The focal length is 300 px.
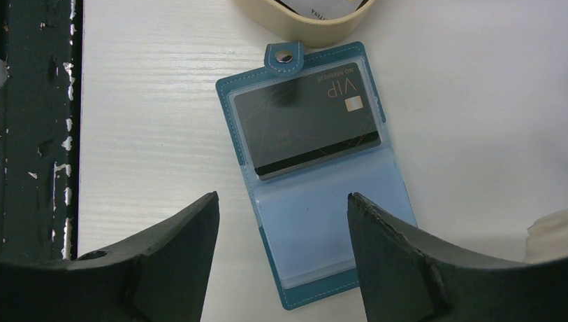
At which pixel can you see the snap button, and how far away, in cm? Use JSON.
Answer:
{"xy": [288, 57], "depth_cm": 18.6}

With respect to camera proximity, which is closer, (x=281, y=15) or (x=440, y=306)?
(x=440, y=306)

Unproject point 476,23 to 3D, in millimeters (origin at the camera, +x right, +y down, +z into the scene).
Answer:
(139, -99, 215)

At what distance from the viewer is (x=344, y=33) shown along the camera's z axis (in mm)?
199

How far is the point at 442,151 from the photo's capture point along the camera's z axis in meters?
0.212

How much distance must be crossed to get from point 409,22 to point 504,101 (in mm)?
90

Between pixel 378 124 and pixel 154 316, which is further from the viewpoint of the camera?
pixel 378 124

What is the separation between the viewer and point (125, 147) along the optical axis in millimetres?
197

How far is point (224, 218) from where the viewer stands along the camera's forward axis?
20.1 centimetres

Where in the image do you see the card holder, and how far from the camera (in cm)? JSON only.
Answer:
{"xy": [319, 226], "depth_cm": 19.2}

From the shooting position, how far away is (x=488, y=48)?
0.216 m

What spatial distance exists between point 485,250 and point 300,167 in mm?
148

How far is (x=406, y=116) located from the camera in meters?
0.211

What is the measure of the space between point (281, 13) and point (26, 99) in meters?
0.171

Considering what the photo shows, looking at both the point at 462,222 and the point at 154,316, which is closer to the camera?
the point at 154,316

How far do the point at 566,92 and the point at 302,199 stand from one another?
0.690 feet

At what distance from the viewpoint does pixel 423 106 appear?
21.2 centimetres

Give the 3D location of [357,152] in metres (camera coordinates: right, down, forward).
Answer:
(0.048, -0.005, 0.198)

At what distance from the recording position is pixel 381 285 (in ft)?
0.318
